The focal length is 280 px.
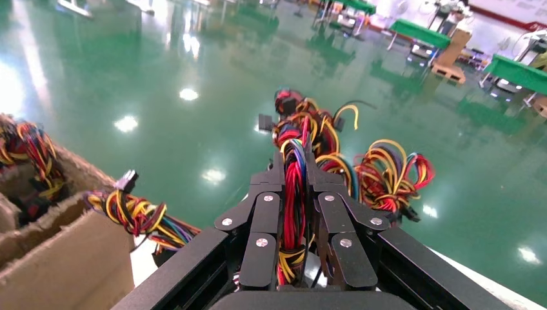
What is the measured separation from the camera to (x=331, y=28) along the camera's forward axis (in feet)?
18.793

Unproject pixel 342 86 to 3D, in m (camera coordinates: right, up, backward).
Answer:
(0.855, 0.913, -3.576)

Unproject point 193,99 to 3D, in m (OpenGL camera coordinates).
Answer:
(-0.706, 0.509, -2.427)

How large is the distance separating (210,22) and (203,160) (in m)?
2.995

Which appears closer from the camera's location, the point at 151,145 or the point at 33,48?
the point at 151,145

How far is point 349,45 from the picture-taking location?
5055 mm

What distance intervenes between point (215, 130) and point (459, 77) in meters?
5.078

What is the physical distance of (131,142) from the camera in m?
1.854

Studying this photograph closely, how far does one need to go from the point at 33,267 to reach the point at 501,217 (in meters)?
2.869

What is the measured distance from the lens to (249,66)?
325.3cm

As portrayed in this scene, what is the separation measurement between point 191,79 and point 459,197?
2594 mm

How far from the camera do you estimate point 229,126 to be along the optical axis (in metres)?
2.255

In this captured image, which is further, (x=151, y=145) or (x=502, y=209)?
(x=502, y=209)

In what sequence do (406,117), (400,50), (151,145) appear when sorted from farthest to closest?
(400,50)
(406,117)
(151,145)

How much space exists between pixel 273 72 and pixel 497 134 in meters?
2.971

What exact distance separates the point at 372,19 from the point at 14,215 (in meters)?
7.495

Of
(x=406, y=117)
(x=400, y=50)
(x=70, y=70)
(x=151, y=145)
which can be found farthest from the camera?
(x=400, y=50)

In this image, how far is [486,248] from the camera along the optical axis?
191.7 cm

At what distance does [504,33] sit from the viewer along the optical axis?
587.1cm

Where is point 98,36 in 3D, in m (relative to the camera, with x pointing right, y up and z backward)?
(-1.835, 1.258, -2.886)

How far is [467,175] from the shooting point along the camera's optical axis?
8.595ft

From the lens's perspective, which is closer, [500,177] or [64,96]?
[64,96]

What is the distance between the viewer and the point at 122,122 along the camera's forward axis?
1986 mm
